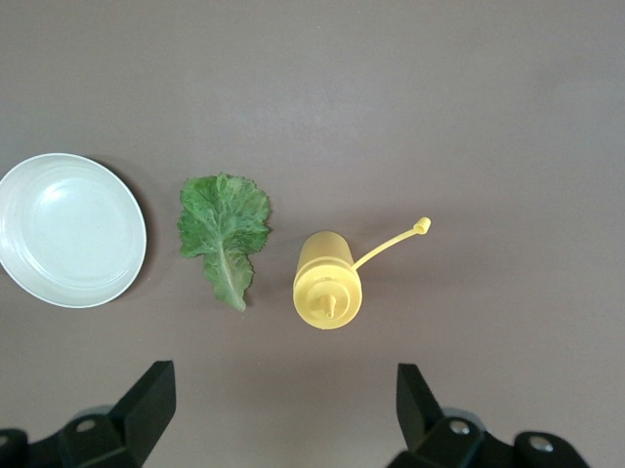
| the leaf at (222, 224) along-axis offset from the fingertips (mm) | 318 |
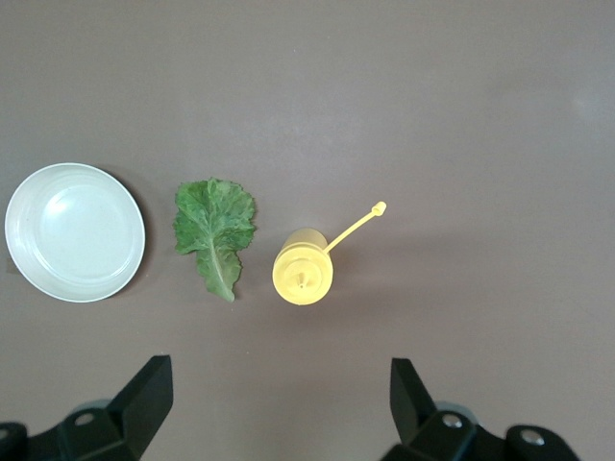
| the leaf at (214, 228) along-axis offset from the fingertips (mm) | 365 |
